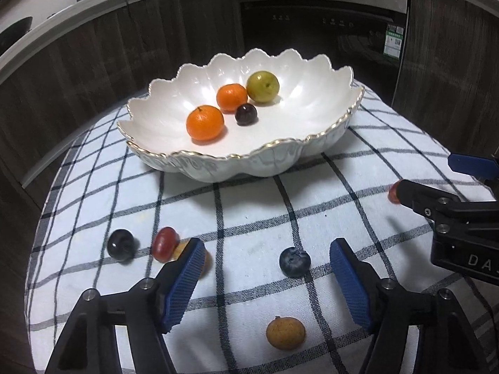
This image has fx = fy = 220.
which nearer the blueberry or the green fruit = the blueberry
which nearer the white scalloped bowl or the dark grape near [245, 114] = the white scalloped bowl
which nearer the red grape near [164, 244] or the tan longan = the tan longan
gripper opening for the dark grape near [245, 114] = 1.1 inches
